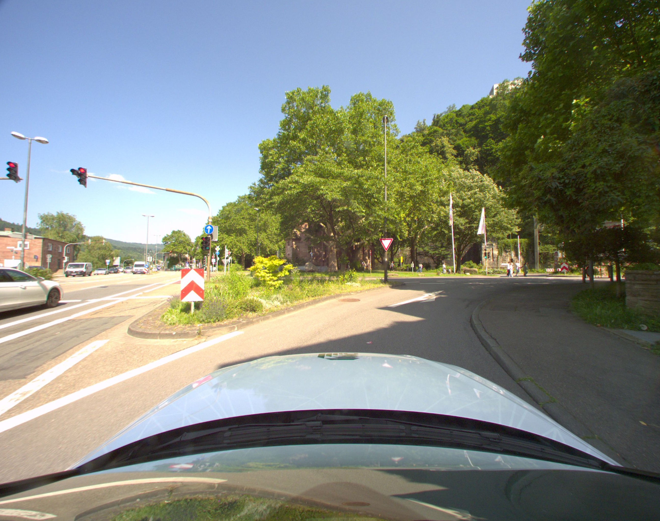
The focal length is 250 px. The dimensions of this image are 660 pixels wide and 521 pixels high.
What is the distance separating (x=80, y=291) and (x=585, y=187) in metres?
22.1

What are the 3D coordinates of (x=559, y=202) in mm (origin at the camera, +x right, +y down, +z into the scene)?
(5534, -1367, 6087)

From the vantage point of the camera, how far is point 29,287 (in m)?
7.70

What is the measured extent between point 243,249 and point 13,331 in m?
65.3

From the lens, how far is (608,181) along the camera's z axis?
214 inches

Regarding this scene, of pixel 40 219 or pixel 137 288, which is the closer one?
pixel 137 288

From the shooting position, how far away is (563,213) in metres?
5.61

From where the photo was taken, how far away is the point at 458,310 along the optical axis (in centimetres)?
719

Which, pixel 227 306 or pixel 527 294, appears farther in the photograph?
pixel 527 294

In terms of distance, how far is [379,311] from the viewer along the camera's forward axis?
738 centimetres

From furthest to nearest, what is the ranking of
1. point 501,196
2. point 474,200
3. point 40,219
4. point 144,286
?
point 40,219 > point 474,200 > point 144,286 > point 501,196

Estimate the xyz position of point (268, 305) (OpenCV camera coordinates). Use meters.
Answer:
(-2.03, 1.40, 7.55)

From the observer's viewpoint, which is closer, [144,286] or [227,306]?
[227,306]

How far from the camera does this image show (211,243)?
6766 centimetres

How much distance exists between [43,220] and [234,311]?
282ft

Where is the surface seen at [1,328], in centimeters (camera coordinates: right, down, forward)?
(-803, 164, 596)

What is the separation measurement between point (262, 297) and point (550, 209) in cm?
830

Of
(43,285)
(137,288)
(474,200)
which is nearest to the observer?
(43,285)

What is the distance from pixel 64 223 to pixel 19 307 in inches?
3162

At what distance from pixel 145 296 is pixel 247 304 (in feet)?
27.2

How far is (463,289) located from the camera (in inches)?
477

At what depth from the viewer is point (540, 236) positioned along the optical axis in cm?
586

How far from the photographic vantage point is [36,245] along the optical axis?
43.4 metres
